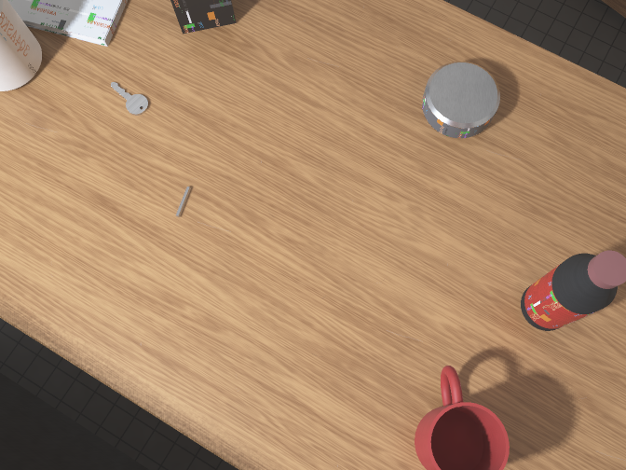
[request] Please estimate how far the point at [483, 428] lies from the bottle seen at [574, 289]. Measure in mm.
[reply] 171 millimeters.
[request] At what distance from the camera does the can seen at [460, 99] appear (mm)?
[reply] 729 millimeters.
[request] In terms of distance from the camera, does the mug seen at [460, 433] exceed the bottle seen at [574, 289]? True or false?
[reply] True.
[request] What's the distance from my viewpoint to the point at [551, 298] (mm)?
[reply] 604 millimeters.
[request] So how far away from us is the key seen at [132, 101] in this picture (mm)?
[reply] 772 millimeters.
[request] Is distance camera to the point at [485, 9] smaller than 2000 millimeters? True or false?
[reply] True.
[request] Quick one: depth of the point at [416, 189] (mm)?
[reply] 736 millimeters.
